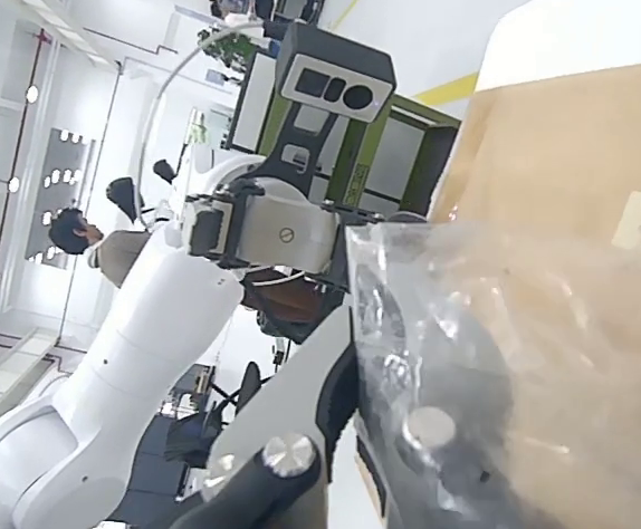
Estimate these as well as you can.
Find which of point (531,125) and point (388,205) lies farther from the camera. point (388,205)
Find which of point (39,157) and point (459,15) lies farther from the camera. point (39,157)
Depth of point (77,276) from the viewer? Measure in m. 6.38 m
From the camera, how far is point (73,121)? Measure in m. 6.70 m
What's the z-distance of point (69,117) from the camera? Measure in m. 6.70 m
